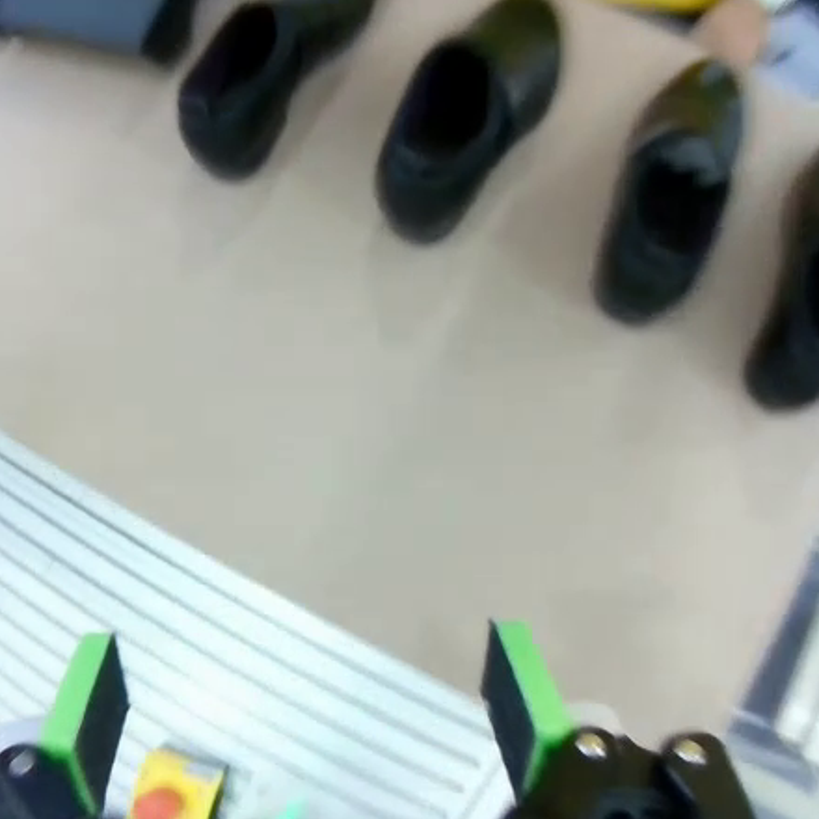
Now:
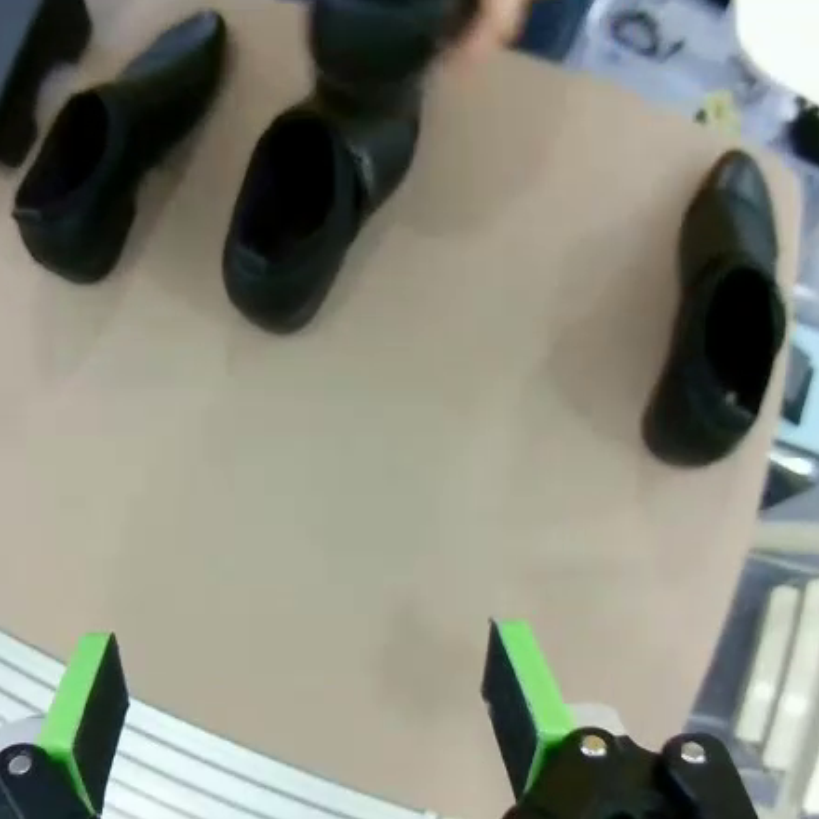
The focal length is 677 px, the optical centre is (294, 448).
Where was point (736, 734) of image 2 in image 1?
[774, 729]
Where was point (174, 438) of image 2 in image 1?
[309, 329]
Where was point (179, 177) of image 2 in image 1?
[329, 95]
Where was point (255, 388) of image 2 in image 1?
[392, 290]
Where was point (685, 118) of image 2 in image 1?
[793, 103]
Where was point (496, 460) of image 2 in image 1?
[611, 382]
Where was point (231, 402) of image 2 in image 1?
[368, 301]
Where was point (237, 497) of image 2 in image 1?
[366, 390]
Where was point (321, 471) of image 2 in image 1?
[448, 373]
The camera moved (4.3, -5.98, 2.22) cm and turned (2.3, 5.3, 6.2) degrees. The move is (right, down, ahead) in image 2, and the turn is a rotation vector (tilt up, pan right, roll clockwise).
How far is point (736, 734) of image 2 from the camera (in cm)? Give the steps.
In image 1: (774, 729)
Lens distortion: too large to triangulate
Depth by eye ~ 102.0 cm
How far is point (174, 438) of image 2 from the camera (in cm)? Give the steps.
In image 1: (309, 329)
Lens distortion: small
Without the rotation = (309, 329) rotated by (-2.3, -5.3, -6.2) degrees = (235, 359)
Shift in y = 359 - 438 = -79 px
Pixels from centre = 359 - 448 = -89 px
Depth = (focal length * move down - pixels from centre * move ahead) / shift = (677 * (-5.98) - (-89) * 2.22) / (-79) = (-4048.46 - (-197.58)) / (-79) = -3850.88 / (-79) = 48.7 cm
